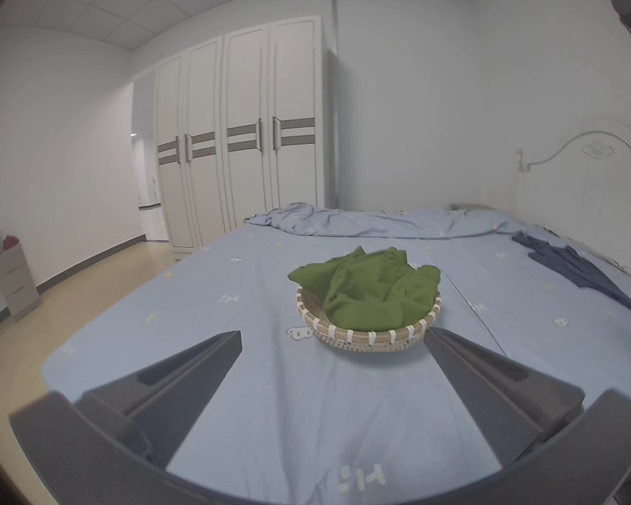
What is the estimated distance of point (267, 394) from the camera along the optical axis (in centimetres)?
25.5

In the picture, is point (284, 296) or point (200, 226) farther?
point (200, 226)

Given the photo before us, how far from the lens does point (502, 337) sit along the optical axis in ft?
0.920

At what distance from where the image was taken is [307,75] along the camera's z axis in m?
1.077

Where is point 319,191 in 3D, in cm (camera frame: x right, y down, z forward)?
(2.7, -43.2, 139.2)

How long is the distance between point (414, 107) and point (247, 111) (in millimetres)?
1454

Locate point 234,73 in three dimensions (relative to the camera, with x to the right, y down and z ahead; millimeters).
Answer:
(-645, -1330, 1119)

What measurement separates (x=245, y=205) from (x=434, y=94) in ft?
6.477

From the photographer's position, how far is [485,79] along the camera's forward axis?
1121 millimetres

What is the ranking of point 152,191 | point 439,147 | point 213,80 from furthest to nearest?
point 152,191
point 439,147
point 213,80

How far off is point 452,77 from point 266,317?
239.6cm

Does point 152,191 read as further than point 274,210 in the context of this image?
Yes

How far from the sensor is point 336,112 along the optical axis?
1568 millimetres

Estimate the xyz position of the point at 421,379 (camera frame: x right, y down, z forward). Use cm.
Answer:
(15.7, 19.7, 25.4)

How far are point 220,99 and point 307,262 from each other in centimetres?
149.3

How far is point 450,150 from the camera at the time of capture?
4.938 ft

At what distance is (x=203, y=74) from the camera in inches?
44.72

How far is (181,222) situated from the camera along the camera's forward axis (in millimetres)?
1690

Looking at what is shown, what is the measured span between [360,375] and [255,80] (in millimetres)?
1743

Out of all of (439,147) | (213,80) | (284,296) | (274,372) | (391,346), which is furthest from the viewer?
(439,147)

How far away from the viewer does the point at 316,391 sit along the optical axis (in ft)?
0.854

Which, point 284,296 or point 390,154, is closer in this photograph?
point 284,296

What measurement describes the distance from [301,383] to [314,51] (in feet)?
5.691
